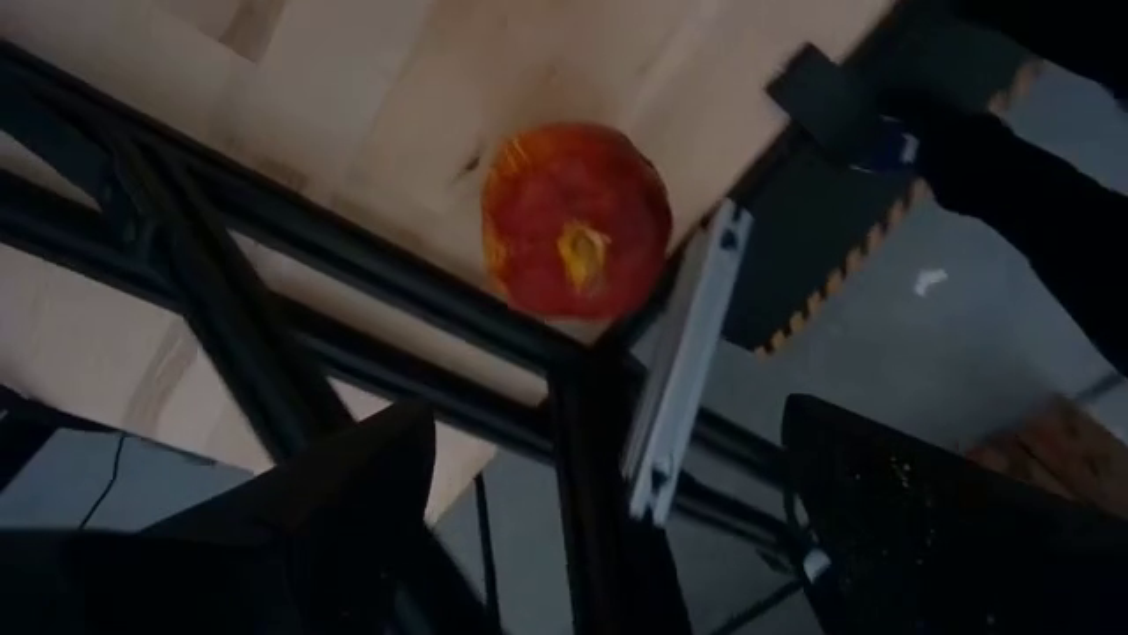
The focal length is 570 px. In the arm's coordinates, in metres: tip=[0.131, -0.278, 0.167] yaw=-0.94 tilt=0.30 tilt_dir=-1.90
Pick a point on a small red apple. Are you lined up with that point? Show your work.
Small red apple: at (577, 216)
Spot straight below the gripper: (544, 210)
Error right in the image ~ 0.010 m
Error up in the image ~ -0.003 m
Image right, in the arm's axes = (cos(yaw), sin(yaw)) = (cos(-0.94), sin(-0.94)) = (0.590, -0.808)
Image up, in the arm's axes = (-sin(yaw), cos(yaw)) = (0.808, 0.590)
Move = error right * image right + error up * image up = 0.010 * (0.590, -0.808) + (-0.003) * (0.808, 0.590) = (0.003, -0.010) m
Goal = tip + move = (0.131, -0.278) + (0.003, -0.010) = (0.134, -0.288) m
Length of the move = sqrt(0.003**2 + (-0.010)**2) = 0.010 m
Lined up (within 0.02 m)? 0.010 < 0.02, so yes
